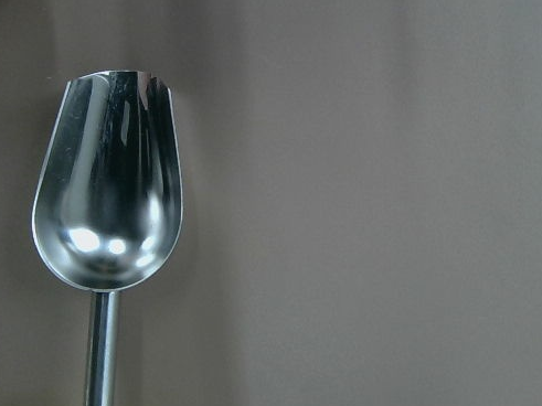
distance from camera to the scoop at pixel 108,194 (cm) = 34
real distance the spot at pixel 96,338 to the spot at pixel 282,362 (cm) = 13
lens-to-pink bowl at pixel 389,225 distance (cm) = can't see any pink bowl
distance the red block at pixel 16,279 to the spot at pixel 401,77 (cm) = no red block in view
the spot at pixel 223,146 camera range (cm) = 36
